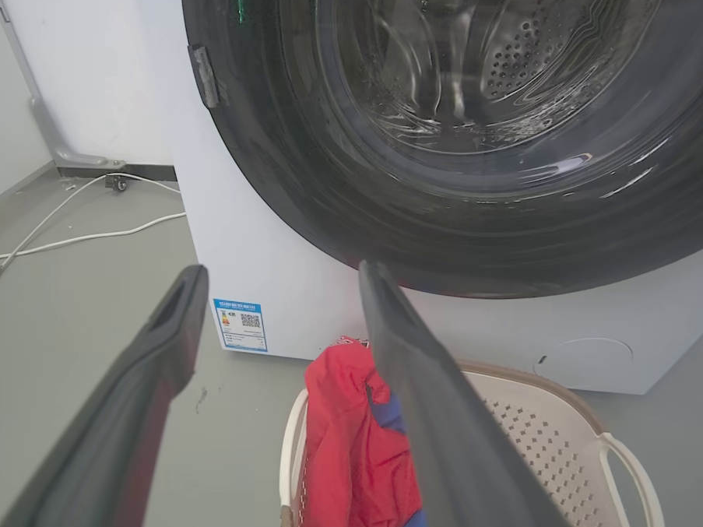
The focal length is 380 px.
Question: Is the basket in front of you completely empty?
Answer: No, there's fabric in it

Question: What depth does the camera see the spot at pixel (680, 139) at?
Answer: Approx. 32.1 centimeters

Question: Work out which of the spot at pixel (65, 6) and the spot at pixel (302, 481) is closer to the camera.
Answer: The spot at pixel (302, 481)

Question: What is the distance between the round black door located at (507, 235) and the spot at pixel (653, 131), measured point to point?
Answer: Approx. 14.6 centimeters

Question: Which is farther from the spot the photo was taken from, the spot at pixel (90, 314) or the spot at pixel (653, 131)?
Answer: The spot at pixel (90, 314)

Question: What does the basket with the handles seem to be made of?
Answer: Plastic

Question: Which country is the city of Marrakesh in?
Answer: Marrakesh is in Morocco.

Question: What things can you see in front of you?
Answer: Washing machine, basket, red and blue cloth, white cable, sticker

